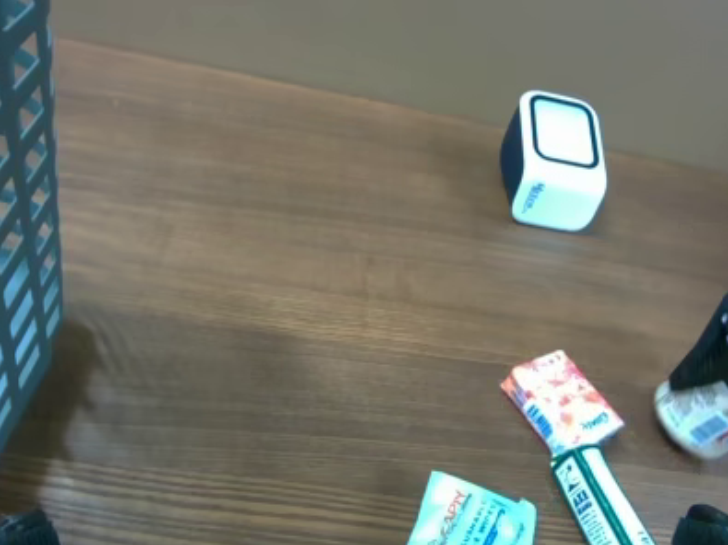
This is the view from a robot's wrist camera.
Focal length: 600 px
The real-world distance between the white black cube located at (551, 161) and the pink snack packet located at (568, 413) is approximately 28 centimeters.
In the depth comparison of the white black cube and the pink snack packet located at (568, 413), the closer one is the pink snack packet.
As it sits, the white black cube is 8 centimeters tall.
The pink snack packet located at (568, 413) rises 3 centimeters from the table.
